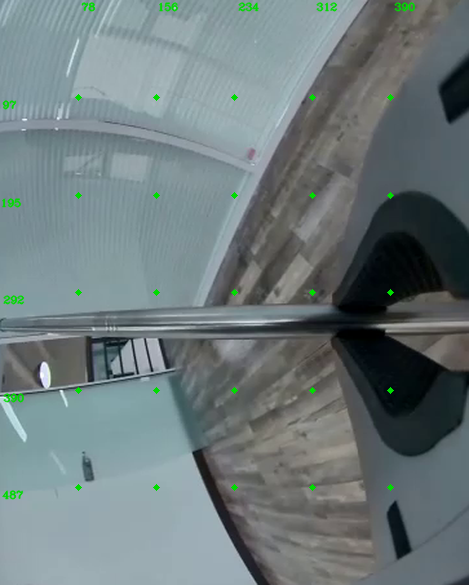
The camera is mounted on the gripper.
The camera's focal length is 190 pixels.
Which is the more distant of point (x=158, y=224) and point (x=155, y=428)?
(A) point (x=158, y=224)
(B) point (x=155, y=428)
(B) point (x=155, y=428)
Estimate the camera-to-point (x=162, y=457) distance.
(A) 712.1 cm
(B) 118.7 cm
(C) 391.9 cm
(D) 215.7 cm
(B) 118.7 cm
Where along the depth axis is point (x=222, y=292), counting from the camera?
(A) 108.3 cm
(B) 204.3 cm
(A) 108.3 cm
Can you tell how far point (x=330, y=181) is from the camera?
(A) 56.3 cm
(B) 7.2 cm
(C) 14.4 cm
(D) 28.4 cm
(A) 56.3 cm
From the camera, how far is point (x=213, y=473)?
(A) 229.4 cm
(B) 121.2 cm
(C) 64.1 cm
(B) 121.2 cm
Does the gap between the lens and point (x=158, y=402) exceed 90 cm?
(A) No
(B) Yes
(B) Yes
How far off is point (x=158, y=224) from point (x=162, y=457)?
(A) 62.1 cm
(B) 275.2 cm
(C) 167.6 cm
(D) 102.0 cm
(C) 167.6 cm
